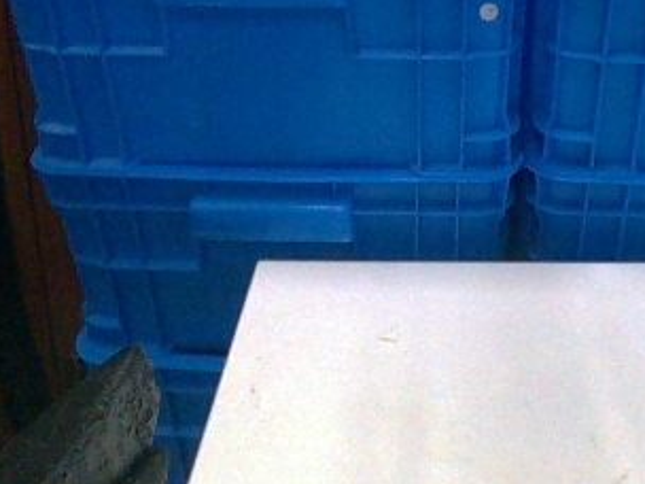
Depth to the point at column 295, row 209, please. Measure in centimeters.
It's about 54.1 centimeters away.

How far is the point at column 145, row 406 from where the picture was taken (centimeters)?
It's 9.9 centimeters away.

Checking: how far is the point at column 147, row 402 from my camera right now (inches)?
4.0 inches from the camera.

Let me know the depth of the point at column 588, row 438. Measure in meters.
The point at column 588, row 438 sits about 0.415 meters away.

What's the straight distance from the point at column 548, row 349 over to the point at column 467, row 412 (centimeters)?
roughly 6.7 centimeters

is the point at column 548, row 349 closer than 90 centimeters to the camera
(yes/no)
Yes

